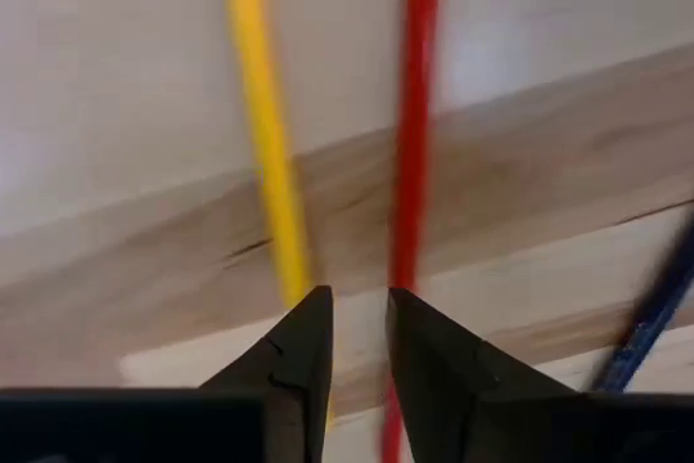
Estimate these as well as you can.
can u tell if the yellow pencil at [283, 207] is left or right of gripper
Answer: Left
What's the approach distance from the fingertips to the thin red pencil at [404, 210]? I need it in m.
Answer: 0.008 metres
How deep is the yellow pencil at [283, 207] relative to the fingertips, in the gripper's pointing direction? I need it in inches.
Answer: 0.2 inches
